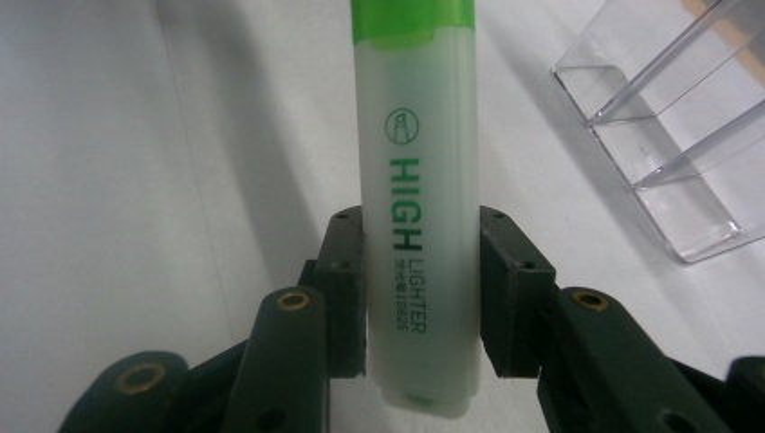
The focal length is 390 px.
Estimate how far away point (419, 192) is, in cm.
8.0
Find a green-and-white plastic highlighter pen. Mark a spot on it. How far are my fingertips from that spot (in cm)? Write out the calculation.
Where the fingertips would meet: at (412, 239), depth ≈ 11.2 cm
Green-and-white plastic highlighter pen: at (412, 33), depth ≈ 7.4 cm
Forward = object depth - fingertip depth = 7.4 - 11.2 = -3.8 cm
Right of the fingertips ≈ -0.3 cm
Down from the fingertips ≈ -4.1 cm
Straight-line distance = √(forward² + right² + down²) = √((-3.8)² + (-0.3)² + (-4.1)²) = 5.6 cm
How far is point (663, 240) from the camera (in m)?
0.187
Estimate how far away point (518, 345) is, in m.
0.075
